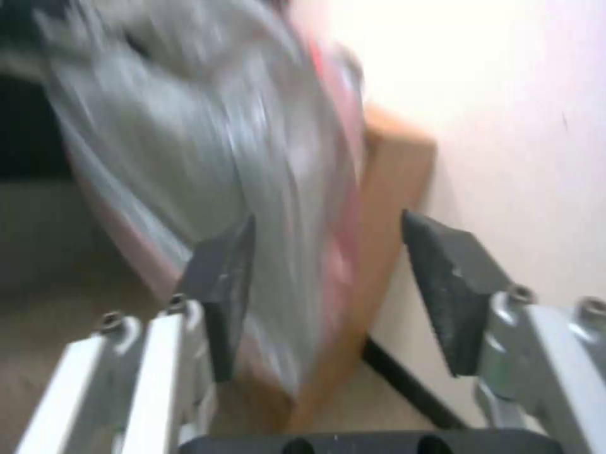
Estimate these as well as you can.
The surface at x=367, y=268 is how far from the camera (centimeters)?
~55.6cm
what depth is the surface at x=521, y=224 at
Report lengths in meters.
~0.554m
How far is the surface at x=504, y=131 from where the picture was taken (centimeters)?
~55.2cm
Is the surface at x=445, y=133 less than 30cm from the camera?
no
